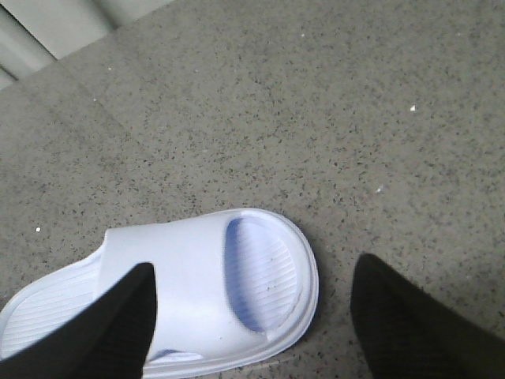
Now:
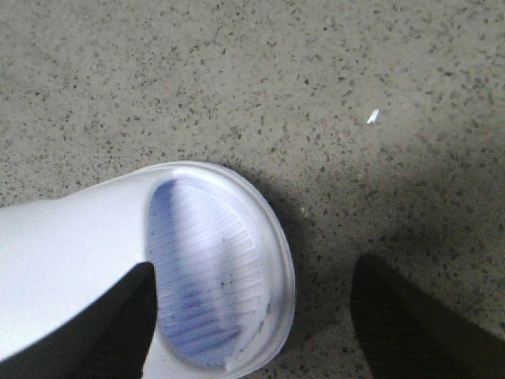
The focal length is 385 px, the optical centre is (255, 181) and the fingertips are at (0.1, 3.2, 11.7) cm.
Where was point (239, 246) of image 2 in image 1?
[282, 262]
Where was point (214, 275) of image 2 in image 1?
[263, 283]
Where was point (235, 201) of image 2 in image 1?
[282, 233]
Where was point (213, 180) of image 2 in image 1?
[269, 218]
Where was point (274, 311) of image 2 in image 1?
[302, 301]
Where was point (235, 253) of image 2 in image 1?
[279, 267]
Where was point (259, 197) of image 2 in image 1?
[299, 232]
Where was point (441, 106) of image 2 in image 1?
[425, 184]
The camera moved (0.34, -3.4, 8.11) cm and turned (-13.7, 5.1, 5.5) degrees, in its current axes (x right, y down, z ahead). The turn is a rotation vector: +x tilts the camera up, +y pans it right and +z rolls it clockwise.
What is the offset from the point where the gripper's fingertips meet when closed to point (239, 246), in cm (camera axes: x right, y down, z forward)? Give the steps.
Match in image 1: (282, 262)
Lens distortion: small
Corrected for the turn = (282, 262) rotated by (13.7, -5.1, -5.5) degrees = (250, 168)
Parallax in y = 168 - 246 = -78 px
Pixels from centre = 168 - 181 = -13 px
Depth = (focal length * move down - pixels from centre * move ahead) / parallax = (385 * (-3.4) - (-13) * 8.11) / (-78) = (-1309 - (-105.43)) / (-78) = -1203.57 / (-78) = 15.4 cm
Right of the camera = (x - centre x) * depth / focal length = (239 - 255) * 15.4 / 385 = -0.6 cm
Down from the camera = (y - centre y) * depth / focal length = (246 - 181) * 15.4 / 385 = 2.6 cm
Offset = (right, down, depth) - fingertips = (-0.6, 2.6, 15.4) - (0.1, 3.2, 11.7) = (-0.7, -0.6, 3.7) cm
Would the fingertips close on that exact spot? no
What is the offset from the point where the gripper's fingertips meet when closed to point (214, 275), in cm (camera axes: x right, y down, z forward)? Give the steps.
Match in image 1: (263, 283)
Lens distortion: small
Corrected for the turn = (263, 283) rotated by (13.7, -5.1, -5.5) degrees = (234, 189)
Parallax in y = 189 - 275 = -86 px
Pixels from centre = 189 - 181 = 8 px
Depth = (focal length * move down - pixels from centre * move ahead) / parallax = (385 * (-3.4) - 8 * 8.11) / (-86) = (-1309 - 64.88) / (-86) = -1373.88 / (-86) = 16.0 cm
Right of the camera = (x - centre x) * depth / focal length = (214 - 255) * 16.0 / 385 = -1.7 cm
Down from the camera = (y - centre y) * depth / focal length = (275 - 181) * 16.0 / 385 = 3.9 cm
Offset = (right, down, depth) - fingertips = (-1.7, 3.9, 16.0) - (0.1, 3.2, 11.7) = (-1.8, 0.7, 4.3) cm
Would the fingertips close on that exact spot? no
